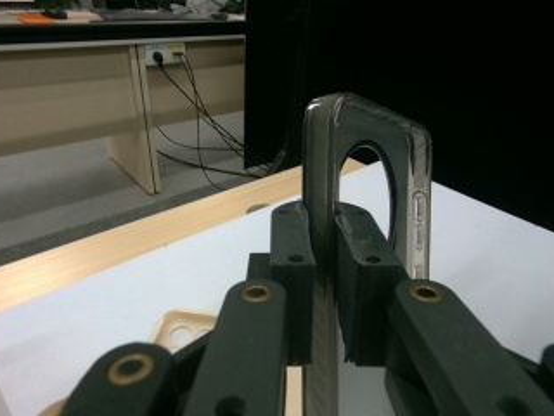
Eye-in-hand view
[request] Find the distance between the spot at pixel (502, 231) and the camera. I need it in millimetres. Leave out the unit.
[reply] 466
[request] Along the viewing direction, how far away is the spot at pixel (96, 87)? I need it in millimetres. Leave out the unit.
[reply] 1472
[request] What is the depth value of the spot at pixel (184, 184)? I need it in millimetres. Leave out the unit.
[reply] 1937
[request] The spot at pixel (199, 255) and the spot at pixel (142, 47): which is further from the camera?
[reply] spot at pixel (142, 47)
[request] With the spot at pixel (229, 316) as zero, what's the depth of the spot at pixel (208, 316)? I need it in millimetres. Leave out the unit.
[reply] 260
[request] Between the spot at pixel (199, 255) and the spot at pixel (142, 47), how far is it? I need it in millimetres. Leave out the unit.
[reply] 1334
